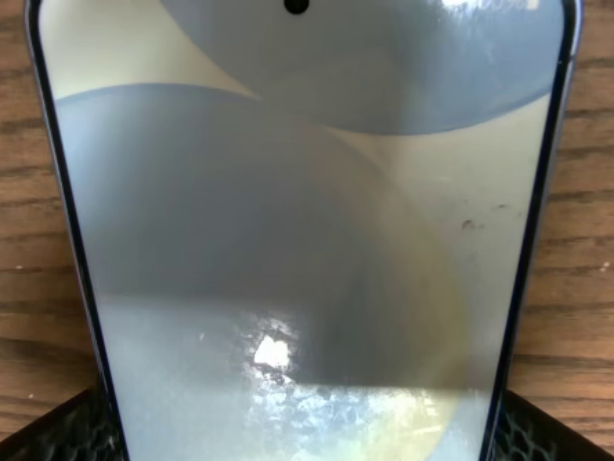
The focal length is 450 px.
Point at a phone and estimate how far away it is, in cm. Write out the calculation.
Pixel: (307, 249)
Edges: (73, 249), (531, 249)
Size in pixels = 531 - 73 = 458 px
True size ≈ 7.3 cm
Distance from the camera = focal length · true size / size in pixels = 450 · 7.3 / 458 = 7.2 cm
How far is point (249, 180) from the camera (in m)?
0.066
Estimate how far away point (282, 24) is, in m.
0.058
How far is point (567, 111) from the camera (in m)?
0.072
